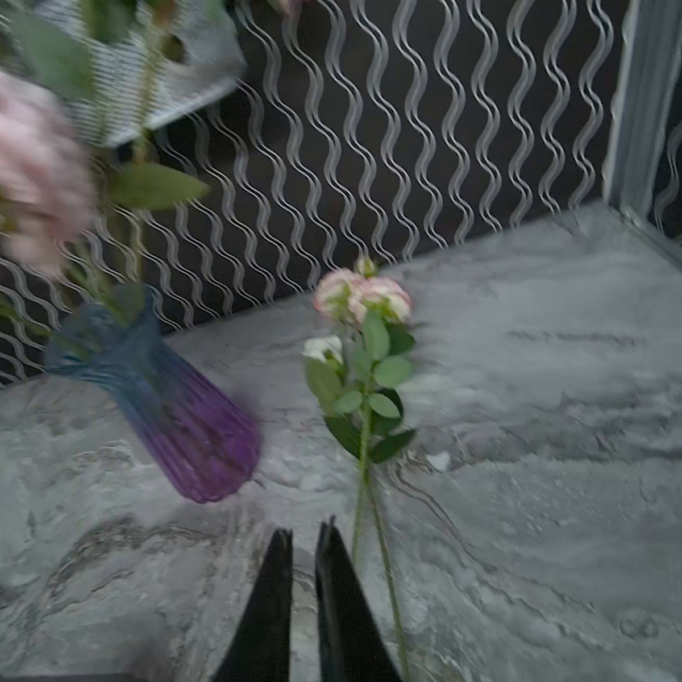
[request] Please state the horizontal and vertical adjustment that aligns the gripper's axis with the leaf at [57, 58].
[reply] Left 0.128 metres, up 0.118 metres
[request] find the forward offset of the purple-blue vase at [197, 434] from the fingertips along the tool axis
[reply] 0.240 metres
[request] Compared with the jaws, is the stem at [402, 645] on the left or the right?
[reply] Right
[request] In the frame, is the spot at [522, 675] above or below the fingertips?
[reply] Below
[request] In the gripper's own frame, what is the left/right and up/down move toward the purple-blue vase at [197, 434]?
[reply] Left 0.115 metres, down 0.168 metres
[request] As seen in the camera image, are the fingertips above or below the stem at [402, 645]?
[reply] Above
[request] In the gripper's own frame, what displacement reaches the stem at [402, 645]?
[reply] Right 0.068 metres, down 0.234 metres, forward 0.097 metres
